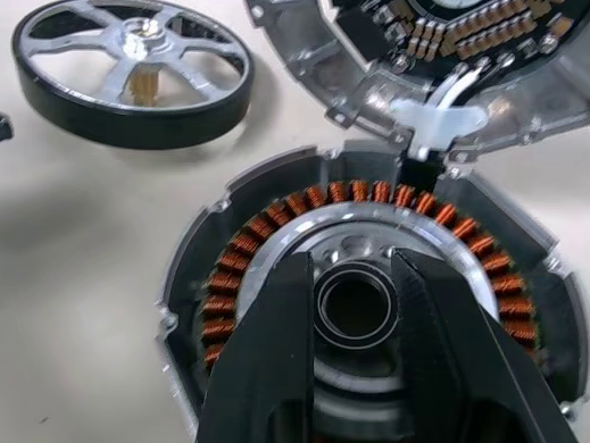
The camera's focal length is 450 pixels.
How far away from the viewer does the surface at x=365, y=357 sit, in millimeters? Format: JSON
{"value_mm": 96}
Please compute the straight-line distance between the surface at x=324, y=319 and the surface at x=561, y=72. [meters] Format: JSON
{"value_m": 0.076}
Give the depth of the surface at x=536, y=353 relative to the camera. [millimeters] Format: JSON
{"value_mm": 98}
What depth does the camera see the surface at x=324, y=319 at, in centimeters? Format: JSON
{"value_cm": 10.0}
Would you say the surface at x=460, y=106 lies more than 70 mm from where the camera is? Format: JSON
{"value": true}
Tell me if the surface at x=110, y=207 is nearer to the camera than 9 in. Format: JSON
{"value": true}
